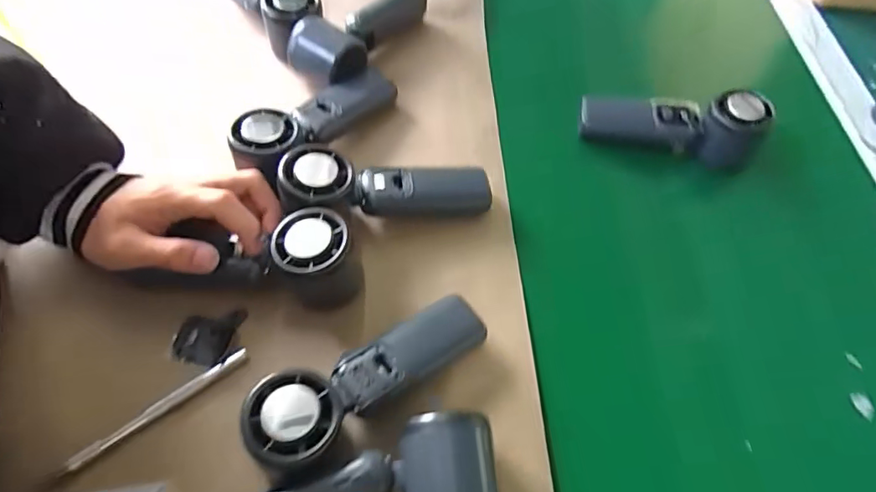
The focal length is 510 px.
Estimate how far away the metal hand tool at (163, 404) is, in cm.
33.4
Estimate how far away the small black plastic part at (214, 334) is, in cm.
36.1
